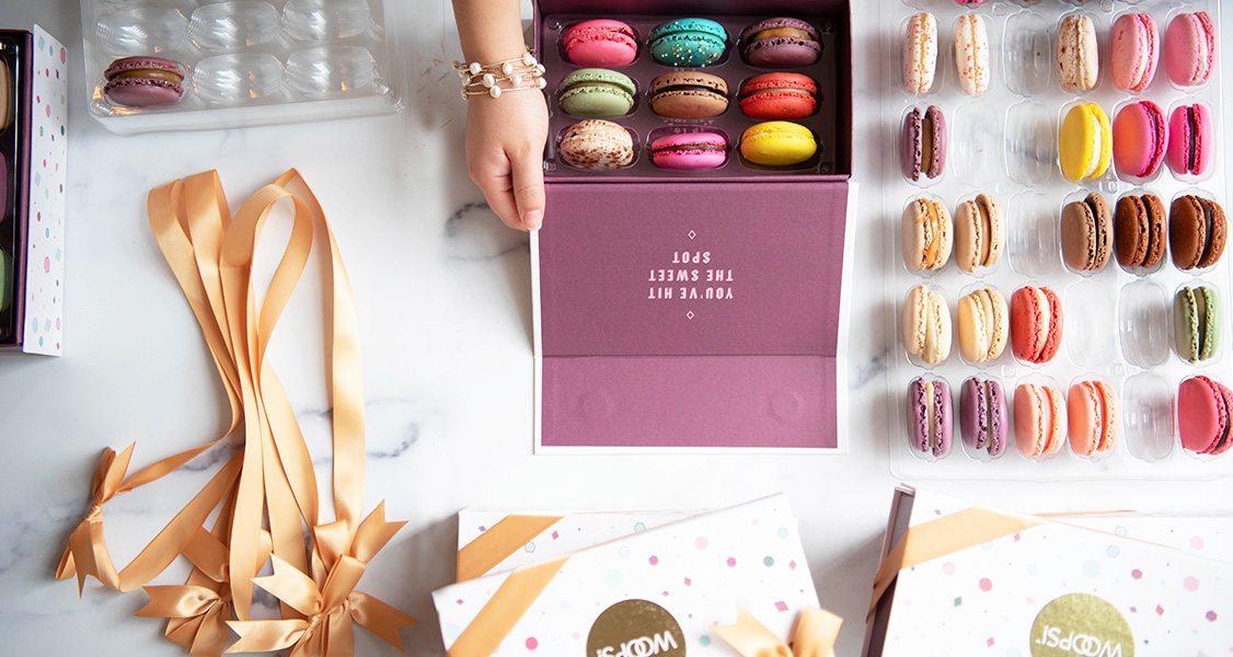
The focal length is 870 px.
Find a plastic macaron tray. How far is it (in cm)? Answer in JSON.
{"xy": [719, 125], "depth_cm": 54.2}
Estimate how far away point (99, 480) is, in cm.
54.4
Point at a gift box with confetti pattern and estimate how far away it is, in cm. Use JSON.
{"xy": [633, 585], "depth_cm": 42.0}
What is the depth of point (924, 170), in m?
0.530
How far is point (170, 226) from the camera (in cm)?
55.1
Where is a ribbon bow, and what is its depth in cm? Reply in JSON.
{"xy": [325, 596], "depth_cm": 51.8}
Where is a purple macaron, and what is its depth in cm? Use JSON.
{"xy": [781, 43], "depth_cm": 51.3}
